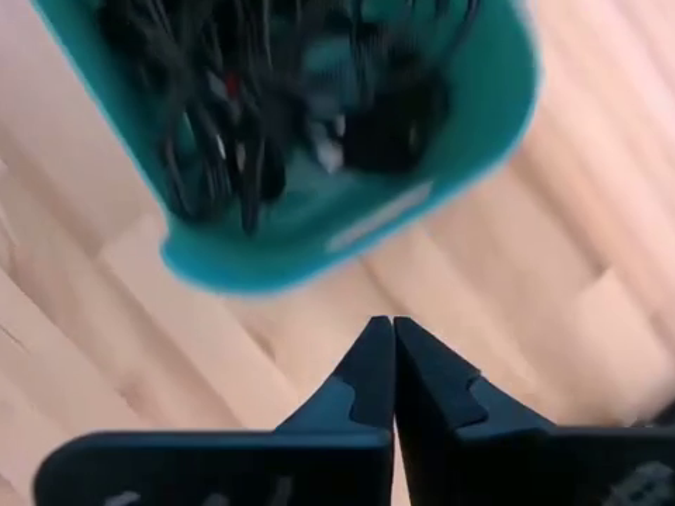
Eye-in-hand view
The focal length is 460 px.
Of point 206,378 and point 201,85, the camera is closer to point 201,85.
Of point 373,406 and point 536,262, the camera is closer to point 373,406.
The depth at point 301,173 is thirty centimetres.
distance from point 536,262 to point 373,406 is roughly thirty centimetres
The estimated depth of point 116,217 from the camera is thirty centimetres.
The z-distance from the camera to point 266,373 is thirty-two centimetres.
Straight-line distance, point 206,378 to point 201,85: nineteen centimetres.
